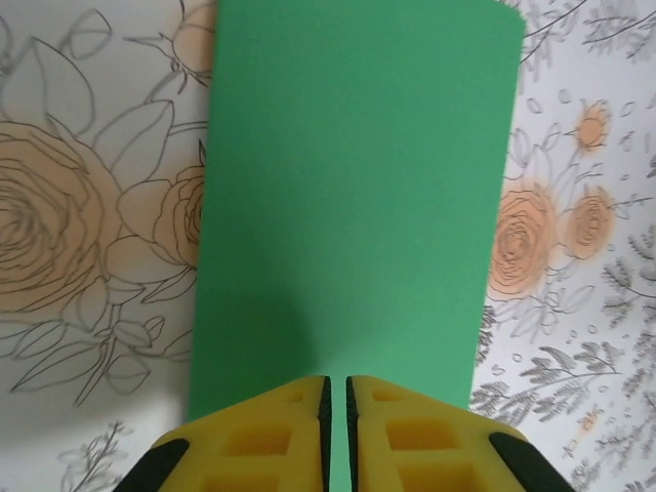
<question>depth from camera for pixel column 588, row 166</question>
<answer>15.4 centimetres</answer>
<question>I'd like the distance from the camera to pixel column 501, row 65.</question>
<answer>12.4 centimetres</answer>
<question>Quick one: depth of pixel column 444, row 243?</question>
<answer>12.5 centimetres</answer>
<question>Which object lies further away from the lens, pixel column 552, row 68 or pixel column 368, row 128?</question>
<answer>pixel column 552, row 68</answer>
<question>Need depth of pixel column 38, row 45 from the camera.</question>
<answer>7.5 centimetres</answer>
<question>how far pixel column 588, row 166 from pixel column 501, row 65</question>
<answer>6.1 centimetres</answer>
